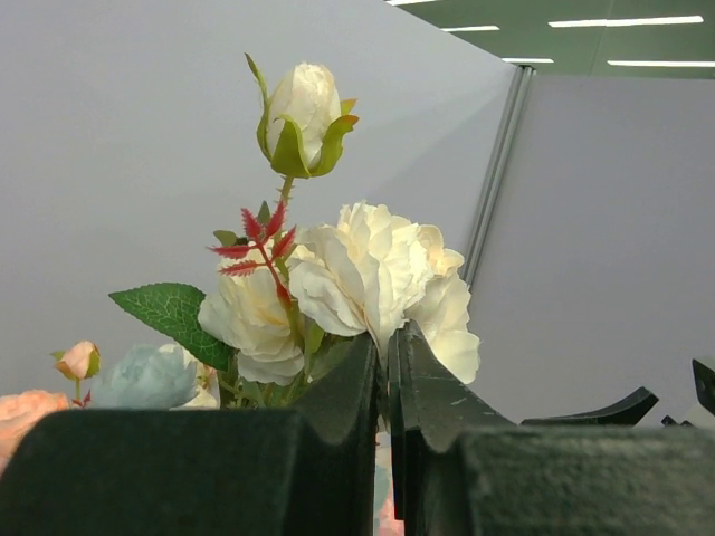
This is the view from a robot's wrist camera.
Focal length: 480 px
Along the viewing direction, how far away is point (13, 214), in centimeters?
61.3
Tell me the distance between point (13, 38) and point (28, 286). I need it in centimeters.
29.5
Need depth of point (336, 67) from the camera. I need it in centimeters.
79.2
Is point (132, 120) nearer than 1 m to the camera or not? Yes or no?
yes
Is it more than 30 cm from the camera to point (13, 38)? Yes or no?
yes
